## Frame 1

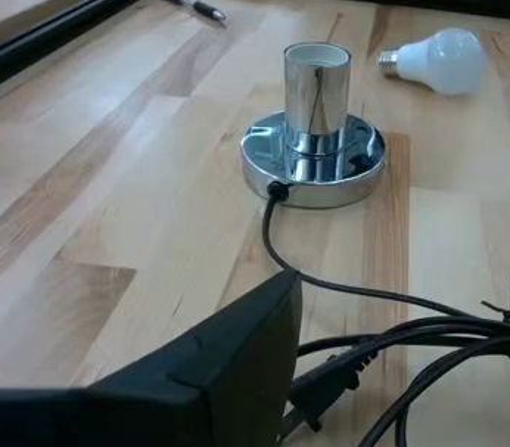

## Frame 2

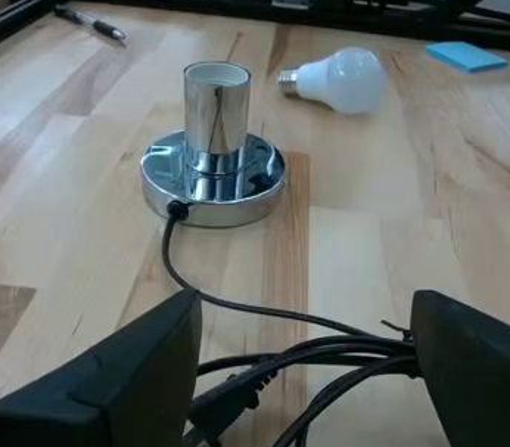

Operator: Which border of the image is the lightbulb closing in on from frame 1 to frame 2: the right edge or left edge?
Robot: Left edge.
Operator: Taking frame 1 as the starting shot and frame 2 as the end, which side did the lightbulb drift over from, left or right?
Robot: Right.
